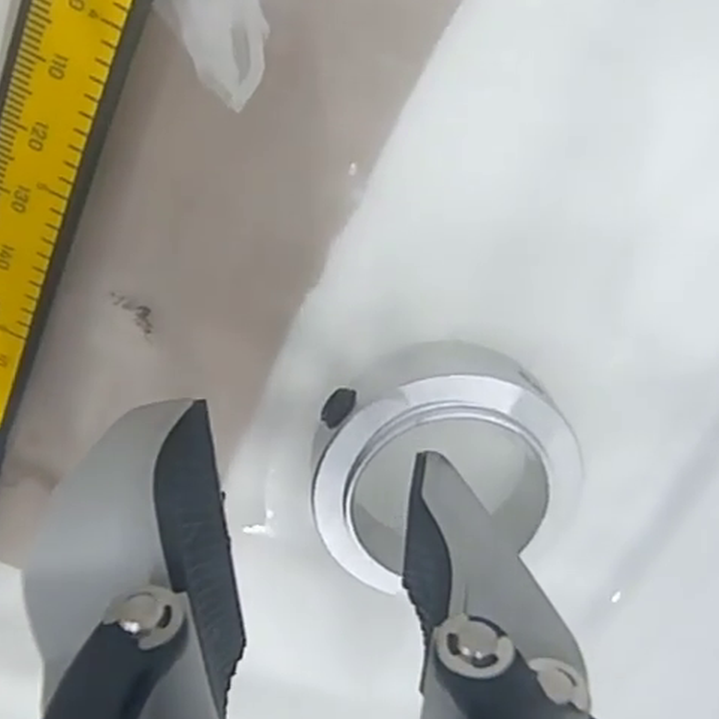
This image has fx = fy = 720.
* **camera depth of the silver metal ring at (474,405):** 0.12 m
